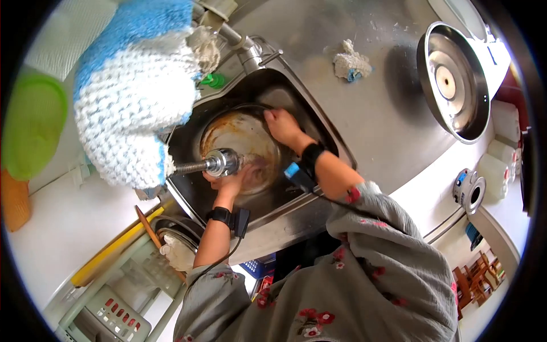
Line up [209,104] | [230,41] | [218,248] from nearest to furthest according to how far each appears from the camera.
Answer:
[230,41], [218,248], [209,104]

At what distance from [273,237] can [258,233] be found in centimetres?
4.5

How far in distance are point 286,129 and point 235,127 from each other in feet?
0.451

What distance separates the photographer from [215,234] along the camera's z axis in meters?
0.343

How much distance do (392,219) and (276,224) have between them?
12.25 inches

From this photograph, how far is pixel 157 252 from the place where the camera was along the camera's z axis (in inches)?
20.85

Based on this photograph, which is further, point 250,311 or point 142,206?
point 142,206

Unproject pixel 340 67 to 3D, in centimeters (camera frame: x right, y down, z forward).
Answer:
(13.8, -19.8, 26.8)

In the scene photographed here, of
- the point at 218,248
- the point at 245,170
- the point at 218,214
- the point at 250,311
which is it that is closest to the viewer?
the point at 250,311

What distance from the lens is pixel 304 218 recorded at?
1.406 feet

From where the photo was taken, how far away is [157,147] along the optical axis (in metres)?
0.133

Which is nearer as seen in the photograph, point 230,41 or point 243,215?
point 230,41

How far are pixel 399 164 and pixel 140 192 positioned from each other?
716 mm

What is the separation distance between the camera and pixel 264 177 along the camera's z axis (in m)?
0.449

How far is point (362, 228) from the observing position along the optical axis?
189 millimetres

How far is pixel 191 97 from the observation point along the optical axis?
0.442 ft

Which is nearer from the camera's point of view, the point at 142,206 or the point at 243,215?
the point at 243,215

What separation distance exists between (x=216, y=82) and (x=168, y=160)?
0.265 meters

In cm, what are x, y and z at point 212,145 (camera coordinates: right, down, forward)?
(-14.8, -7.3, 45.4)

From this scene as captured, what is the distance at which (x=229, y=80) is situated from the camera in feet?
1.162

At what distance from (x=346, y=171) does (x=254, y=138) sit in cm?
23.5

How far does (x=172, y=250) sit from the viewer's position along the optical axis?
0.439 m

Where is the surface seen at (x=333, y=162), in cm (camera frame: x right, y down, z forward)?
(11.4, -1.8, 28.7)
